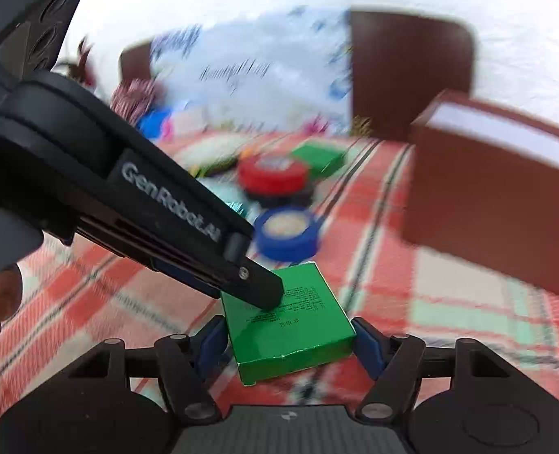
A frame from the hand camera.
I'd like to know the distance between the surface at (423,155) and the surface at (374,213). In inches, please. ~3.9 inches
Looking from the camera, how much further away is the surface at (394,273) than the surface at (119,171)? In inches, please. About 5.5 inches.
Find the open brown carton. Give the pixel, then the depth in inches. (510,217), 6.6 inches
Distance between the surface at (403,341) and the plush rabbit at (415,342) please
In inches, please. This photo doesn't show any plush rabbit.
